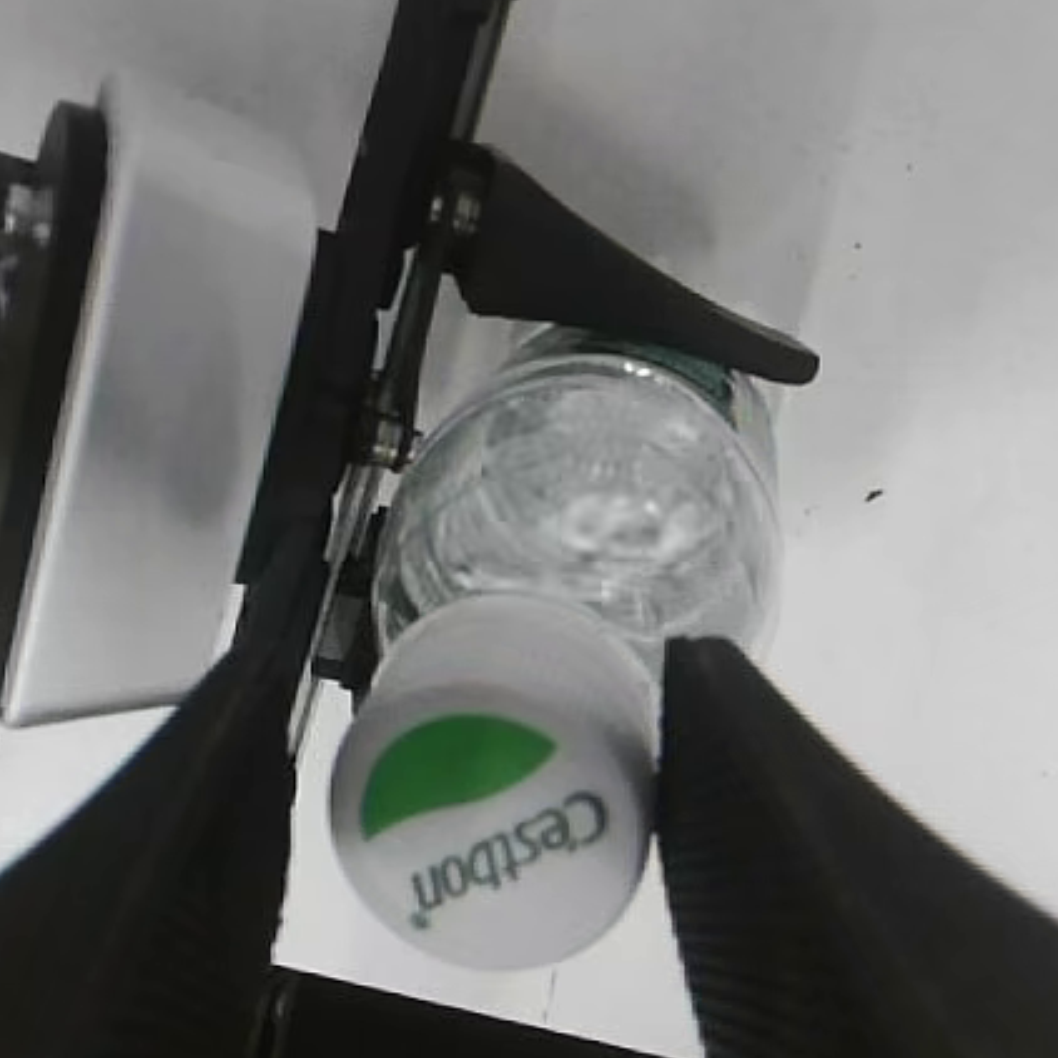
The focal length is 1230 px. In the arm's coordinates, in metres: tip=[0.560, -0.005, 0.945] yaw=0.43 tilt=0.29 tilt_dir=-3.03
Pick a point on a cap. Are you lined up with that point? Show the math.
Cap: at (487, 818)
Where the gripper would land: (476, 732)
Offset right in the picture ~ 0.004 m
Offset up in the picture ~ -0.001 m
Picture right, in the arm's axes = (cos(yaw), sin(yaw)) = (cos(0.43), sin(0.43)) = (0.909, 0.417)
Picture up, in the arm's axes = (-sin(yaw), cos(yaw)) = (-0.417, 0.909)
Move = offset right * picture right + offset up * picture up = 0.004 * (0.909, 0.417) + (-0.001) * (-0.417, 0.909) = (0.004, 0.001) m
Target = tip + move = (0.560, -0.005) + (0.004, 0.001) = (0.564, -0.004) m
Distance to move = sqrt(0.004**2 + 0.001**2) = 0.004 m
Lined up (within 0.02 m)? 0.004 < 0.02, so yes
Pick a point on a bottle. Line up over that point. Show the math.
Bottle: at (607, 485)
Where the gripper would land: (476, 732)
Offset right in the picture ~ 0.004 m
Offset up in the picture ~ 0.007 m
Picture right, in the arm's axes = (cos(yaw), sin(yaw)) = (cos(0.43), sin(0.43)) = (0.909, 0.417)
Picture up, in the arm's axes = (-sin(yaw), cos(yaw)) = (-0.417, 0.909)
Move = offset right * picture right + offset up * picture up = 0.004 * (0.909, 0.417) + 0.007 * (-0.417, 0.909) = (0.001, 0.008) m
Target = tip + move = (0.560, -0.005) + (0.001, 0.008) = (0.561, 0.003) m
Distance to move = sqrt(0.001**2 + 0.008**2) = 0.008 m
Lined up to begin with (within 0.02 m)? 0.008 < 0.02, so yes
